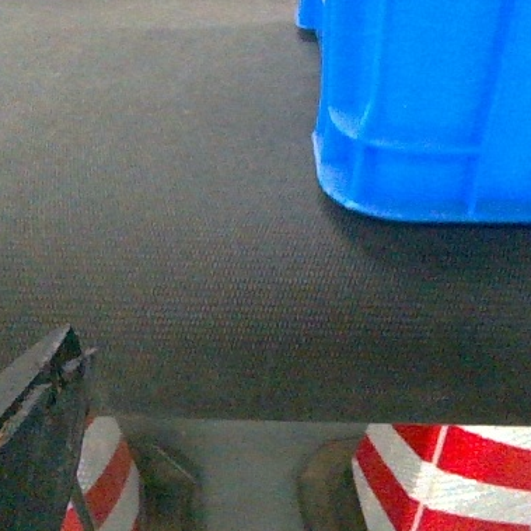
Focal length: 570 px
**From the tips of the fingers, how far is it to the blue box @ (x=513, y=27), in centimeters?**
12.2

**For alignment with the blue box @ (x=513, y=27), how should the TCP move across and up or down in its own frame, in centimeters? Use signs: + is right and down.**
(6.2, -3.6)

